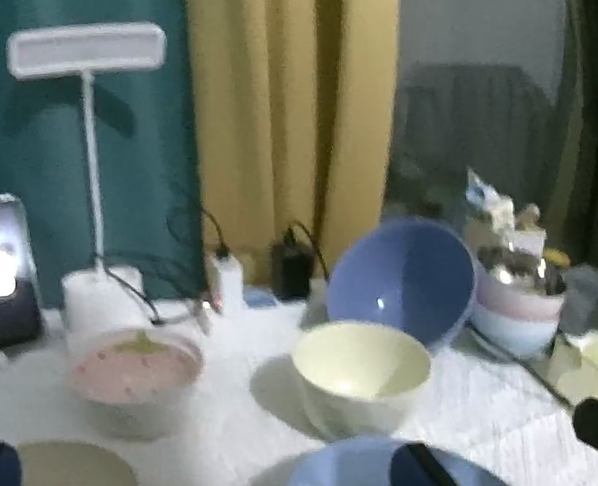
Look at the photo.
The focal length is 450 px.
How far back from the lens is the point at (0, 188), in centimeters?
45.0 centimeters

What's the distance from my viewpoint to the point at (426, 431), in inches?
14.1 inches

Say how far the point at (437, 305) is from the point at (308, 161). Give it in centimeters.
23.4 centimeters

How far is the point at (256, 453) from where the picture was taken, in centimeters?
32.3 centimeters

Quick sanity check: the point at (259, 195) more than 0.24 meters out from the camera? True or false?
true

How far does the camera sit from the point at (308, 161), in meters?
0.563 meters

